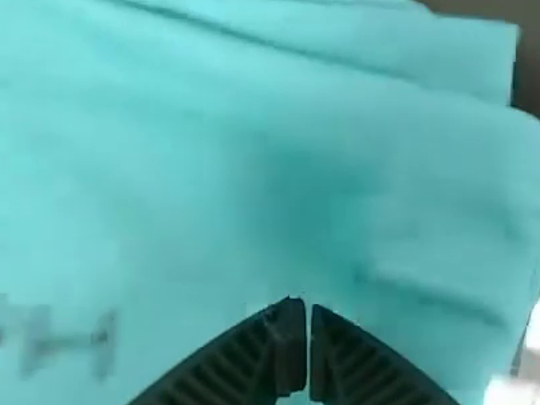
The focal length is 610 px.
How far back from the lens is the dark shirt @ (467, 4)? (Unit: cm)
I'd say 14.5 centimeters.
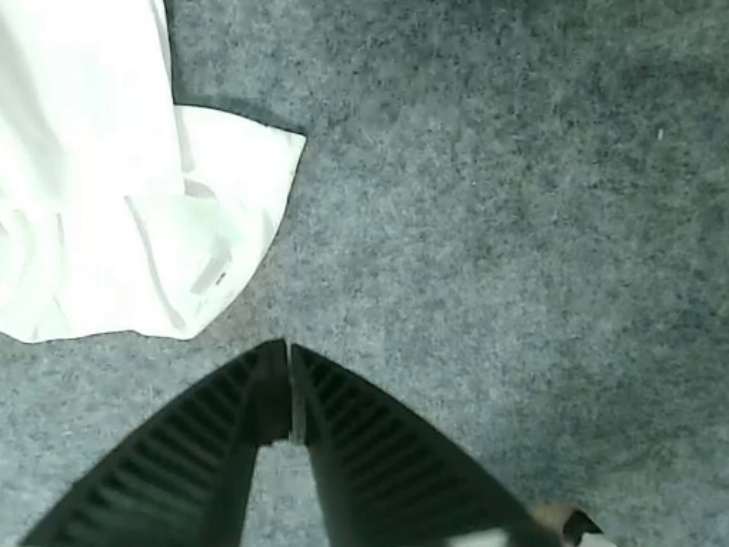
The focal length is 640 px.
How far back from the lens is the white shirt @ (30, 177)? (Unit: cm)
I'd say 17.8 centimeters.
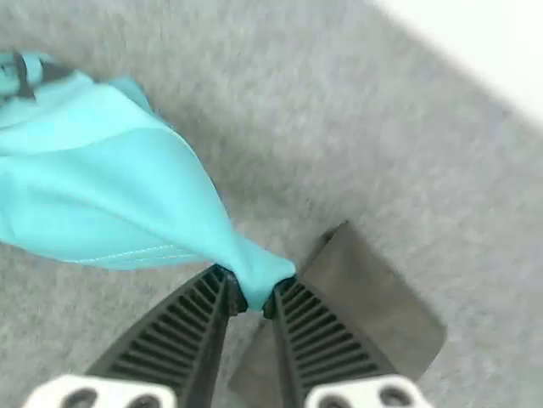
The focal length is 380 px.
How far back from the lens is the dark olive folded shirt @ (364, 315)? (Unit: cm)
I'd say 35.4 centimeters.
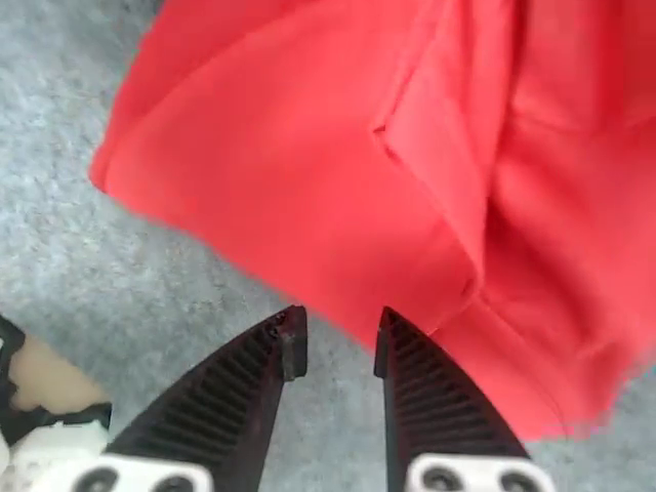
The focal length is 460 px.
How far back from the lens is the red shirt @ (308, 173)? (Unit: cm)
I'd say 14.7 centimeters.
